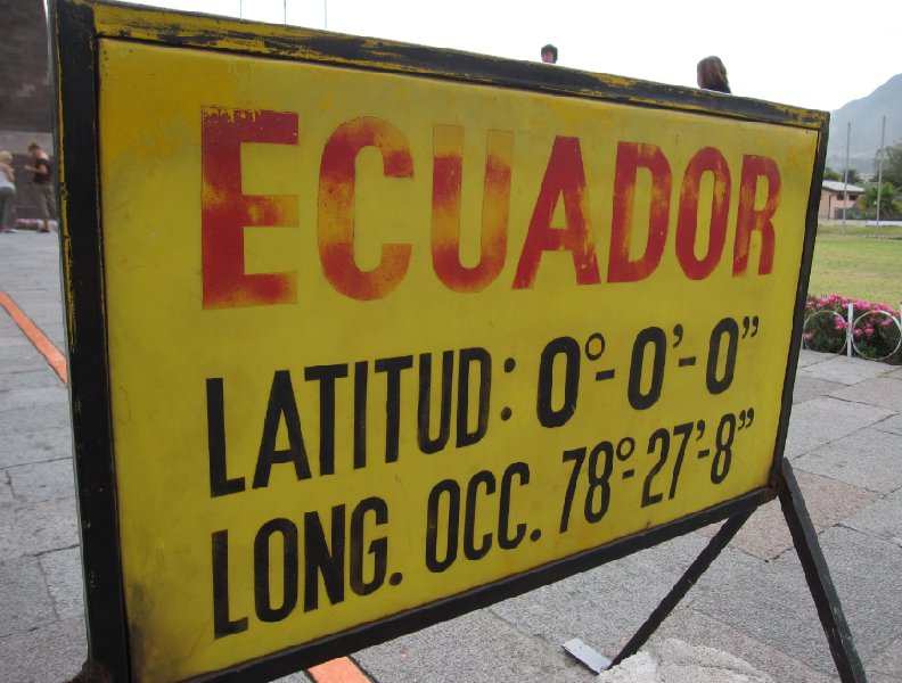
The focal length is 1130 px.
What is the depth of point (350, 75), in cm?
154.7
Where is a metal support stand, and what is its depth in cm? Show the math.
Location: (819, 578)
Edges: (782, 462), (853, 681)
Span in the image = sqrt((853 - 782)^2 + (681 - 462)^2) = 230 px
Real span ≈ 41.7 cm
Depth = focal length * real span / span in the image = 1130 * 41.7 / 230 = 204.9 cm
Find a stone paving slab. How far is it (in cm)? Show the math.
Location: (818, 504)
Edges: (706, 534), (872, 491)
Span in the image = sqrt((872 - 706)^2 + (534 - 491)^2) = 171 px
Real span ≈ 50.7 cm
Depth = focal length * real span / span in the image = 1130 * 50.7 / 171 = 335.0 cm
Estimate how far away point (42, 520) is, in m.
3.082
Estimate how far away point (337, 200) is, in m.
1.563
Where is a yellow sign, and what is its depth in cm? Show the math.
Location: (417, 335)
Edges: (115, 397), (798, 255)
Span in the image = sqrt((798 - 115)^2 + (397 - 255)^2) = 698 px
Real span ≈ 101.5 cm
Depth = focal length * real span / span in the image = 1130 * 101.5 / 698 = 164.3 cm
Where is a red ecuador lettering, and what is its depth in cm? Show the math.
Location: (498, 213)
Edges: (202, 208), (771, 213)
Span in the image = sqrt((771 - 202)^2 + (213 - 208)^2) = 569 px
Real span ≈ 84.0 cm
Depth = focal length * real span / span in the image = 1130 * 84.0 / 569 = 166.8 cm
